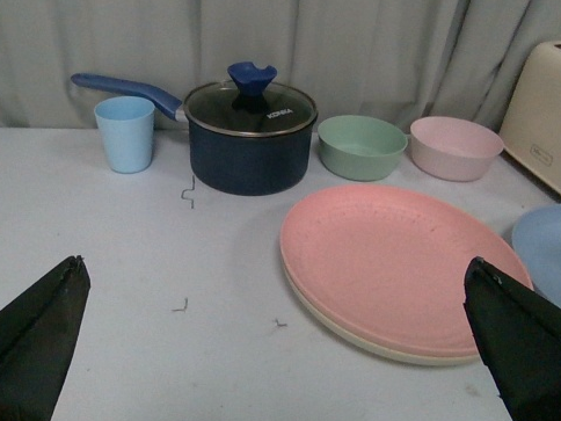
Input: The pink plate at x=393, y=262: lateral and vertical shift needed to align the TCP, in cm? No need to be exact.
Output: To line the gripper up with the pink plate at x=393, y=262, it should move 16 cm to the right and 25 cm down.
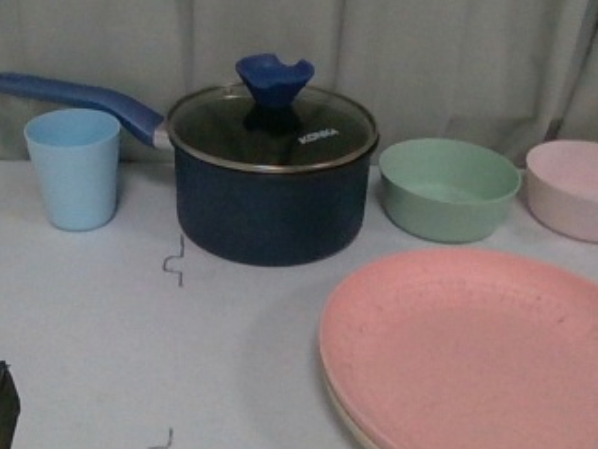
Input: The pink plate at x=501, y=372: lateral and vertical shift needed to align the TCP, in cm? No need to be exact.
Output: To line the gripper up with the pink plate at x=501, y=372, it should move 16 cm to the right and 25 cm down.
